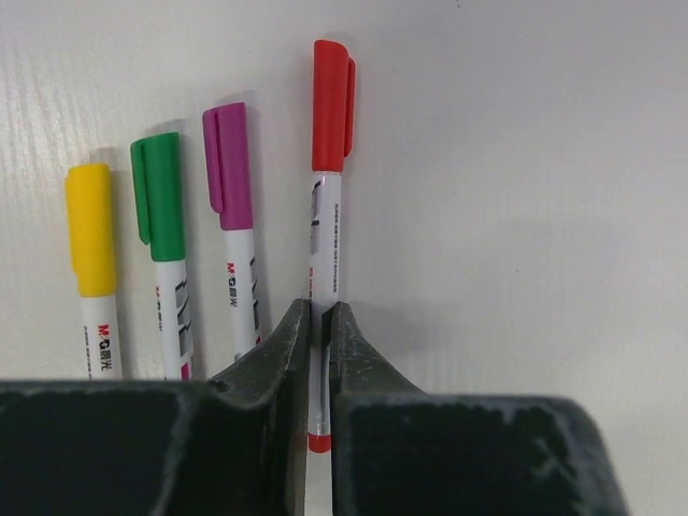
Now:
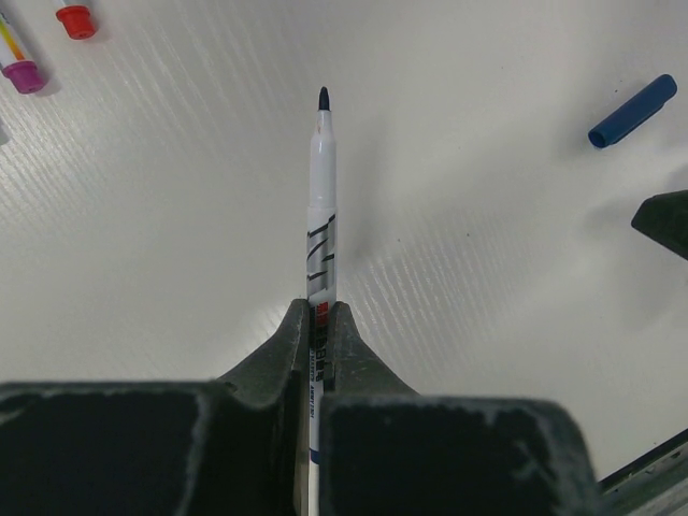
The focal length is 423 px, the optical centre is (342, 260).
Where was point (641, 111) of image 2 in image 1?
out of view
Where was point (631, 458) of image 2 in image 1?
out of view
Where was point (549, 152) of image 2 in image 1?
out of view
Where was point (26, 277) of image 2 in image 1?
out of view
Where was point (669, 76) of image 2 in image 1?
out of view
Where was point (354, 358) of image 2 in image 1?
on the gripper
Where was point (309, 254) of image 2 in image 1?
moved
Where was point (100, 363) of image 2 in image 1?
out of view
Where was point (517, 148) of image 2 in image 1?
out of view
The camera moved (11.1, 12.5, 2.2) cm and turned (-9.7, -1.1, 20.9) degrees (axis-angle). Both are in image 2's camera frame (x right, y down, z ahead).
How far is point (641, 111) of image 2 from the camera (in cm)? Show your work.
In image 1: out of view, so can't triangulate
Depth ≈ 19.2 cm
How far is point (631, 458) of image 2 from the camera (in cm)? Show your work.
In image 1: out of view, so can't triangulate
Depth ≈ 25.1 cm
